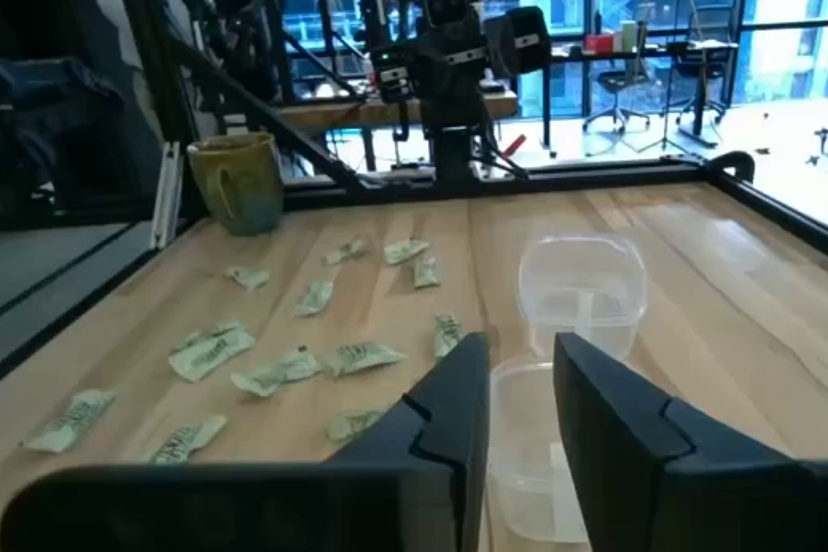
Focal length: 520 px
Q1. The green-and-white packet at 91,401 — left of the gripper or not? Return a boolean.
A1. True

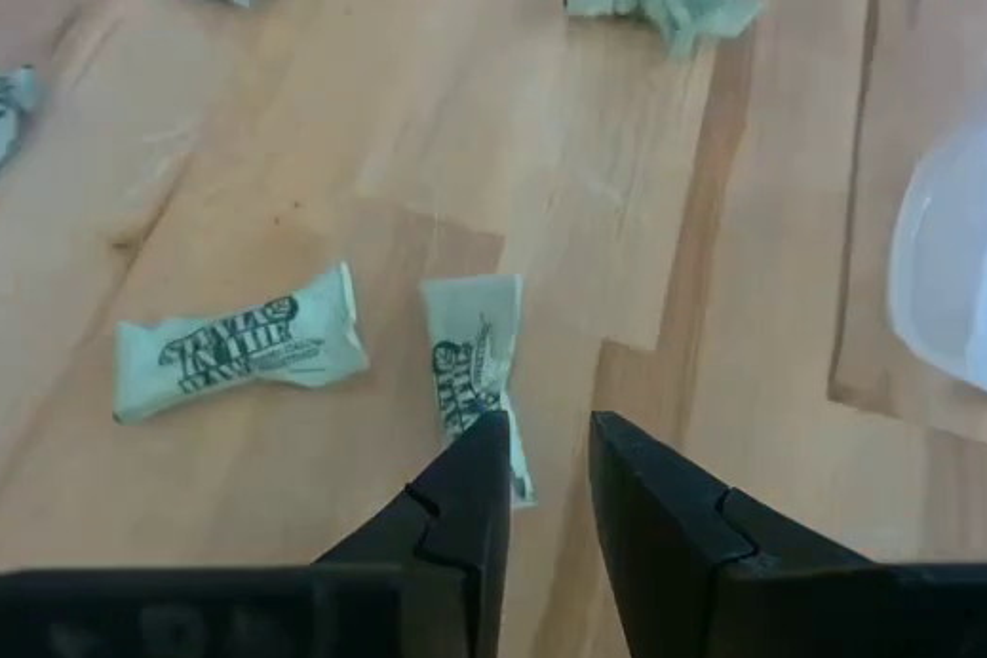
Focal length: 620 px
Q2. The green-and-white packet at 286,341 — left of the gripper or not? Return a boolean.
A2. True

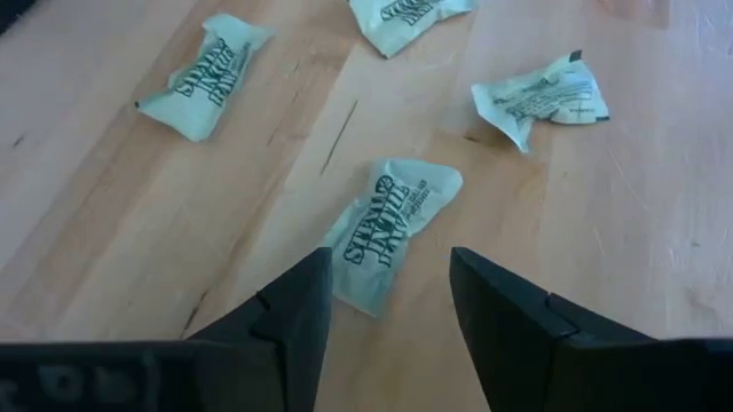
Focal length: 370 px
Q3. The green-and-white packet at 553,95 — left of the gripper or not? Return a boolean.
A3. False

